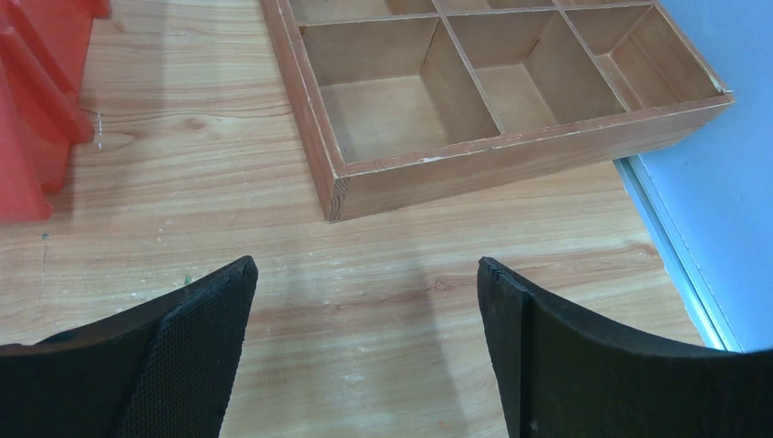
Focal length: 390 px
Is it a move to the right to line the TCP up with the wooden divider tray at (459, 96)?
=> yes
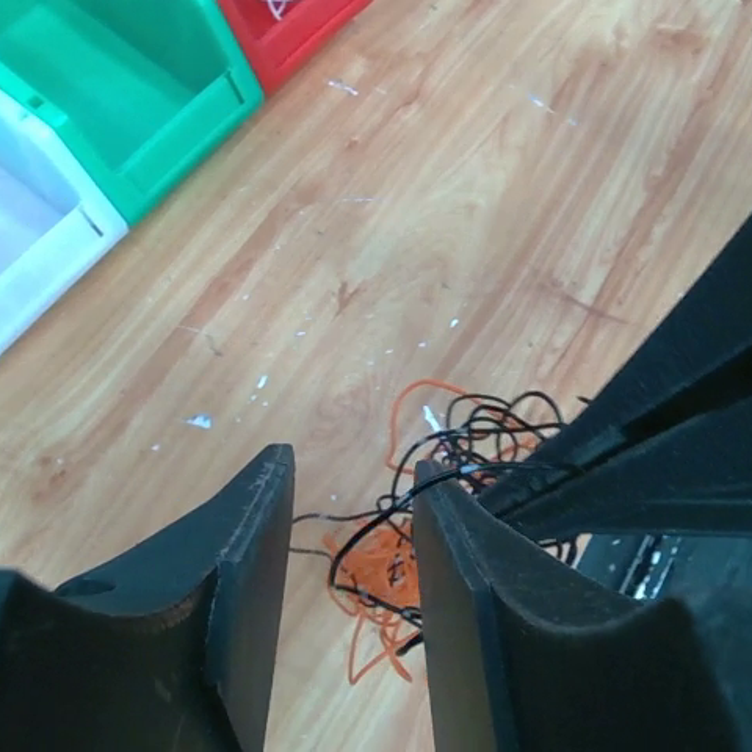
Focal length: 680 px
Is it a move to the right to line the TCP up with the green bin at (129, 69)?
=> no
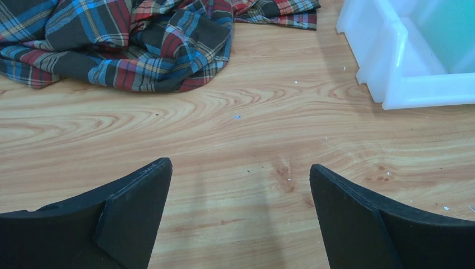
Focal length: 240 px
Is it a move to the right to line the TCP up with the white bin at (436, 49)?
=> yes
